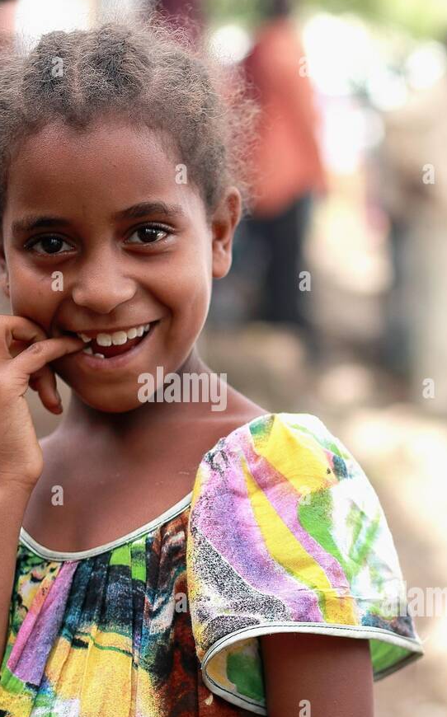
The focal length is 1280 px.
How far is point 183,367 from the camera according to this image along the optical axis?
1.62 metres

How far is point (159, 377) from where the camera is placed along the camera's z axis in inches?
60.8

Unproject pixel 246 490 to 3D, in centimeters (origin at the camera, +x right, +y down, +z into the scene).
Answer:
(3, 15, 141)

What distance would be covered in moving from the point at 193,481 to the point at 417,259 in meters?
6.90

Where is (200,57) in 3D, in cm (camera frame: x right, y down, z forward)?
(-3, -40, 171)

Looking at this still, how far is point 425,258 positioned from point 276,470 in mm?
6919

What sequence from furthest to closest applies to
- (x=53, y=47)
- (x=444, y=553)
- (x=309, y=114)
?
1. (x=309, y=114)
2. (x=444, y=553)
3. (x=53, y=47)

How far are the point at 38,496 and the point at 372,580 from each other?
463 mm

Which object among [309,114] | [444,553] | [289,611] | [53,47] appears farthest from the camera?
[309,114]

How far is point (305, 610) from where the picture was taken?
1338 millimetres

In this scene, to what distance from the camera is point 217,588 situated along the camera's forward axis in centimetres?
136

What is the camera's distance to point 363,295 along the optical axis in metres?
10.3

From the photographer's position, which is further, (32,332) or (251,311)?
(251,311)

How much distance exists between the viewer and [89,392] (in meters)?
1.54

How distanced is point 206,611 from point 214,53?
833 millimetres

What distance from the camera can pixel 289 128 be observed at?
7462 mm

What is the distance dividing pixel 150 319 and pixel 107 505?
23 centimetres

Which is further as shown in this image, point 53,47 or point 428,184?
point 428,184

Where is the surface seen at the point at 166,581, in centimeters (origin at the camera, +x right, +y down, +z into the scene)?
(-6, 25, 143)

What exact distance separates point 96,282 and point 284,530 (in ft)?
1.15

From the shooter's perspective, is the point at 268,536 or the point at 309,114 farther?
the point at 309,114

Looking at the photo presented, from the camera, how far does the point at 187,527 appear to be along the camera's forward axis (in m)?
1.44

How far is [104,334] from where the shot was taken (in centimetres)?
151
